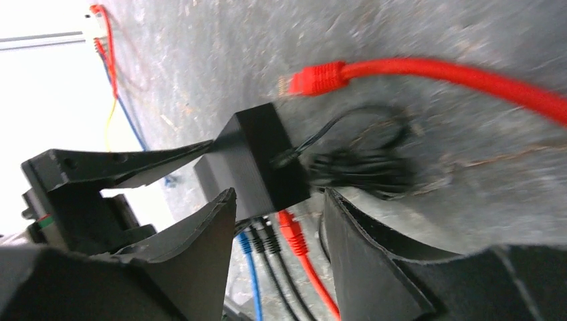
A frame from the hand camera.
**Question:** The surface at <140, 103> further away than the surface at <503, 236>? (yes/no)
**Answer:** yes

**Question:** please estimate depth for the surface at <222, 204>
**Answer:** roughly 11.7cm

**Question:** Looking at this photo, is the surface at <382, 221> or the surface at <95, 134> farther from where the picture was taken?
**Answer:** the surface at <95, 134>

